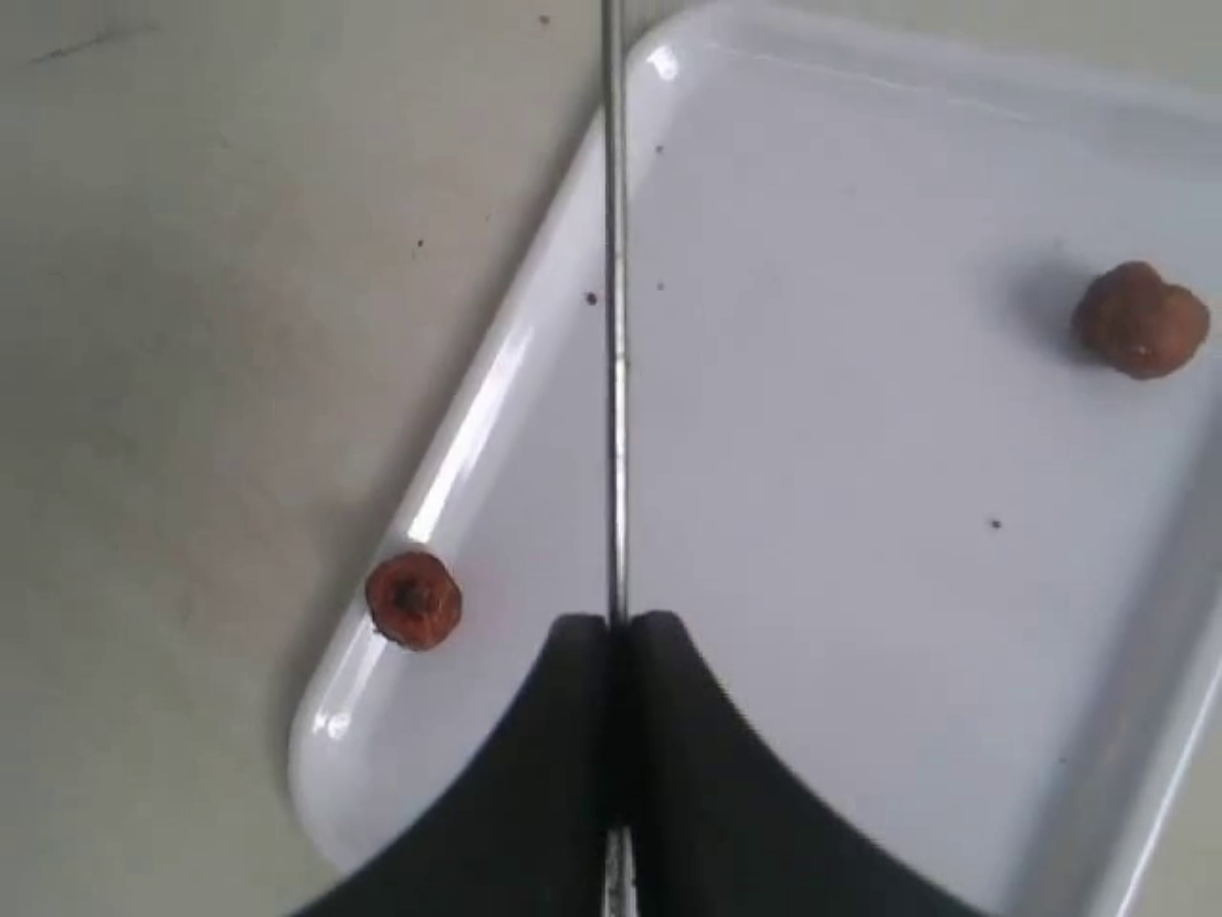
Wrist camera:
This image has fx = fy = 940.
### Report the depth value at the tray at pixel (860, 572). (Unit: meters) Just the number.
0.228

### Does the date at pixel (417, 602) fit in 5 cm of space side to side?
yes

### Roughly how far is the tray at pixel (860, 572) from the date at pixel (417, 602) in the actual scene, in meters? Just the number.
0.115

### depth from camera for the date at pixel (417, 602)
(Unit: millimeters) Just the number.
251

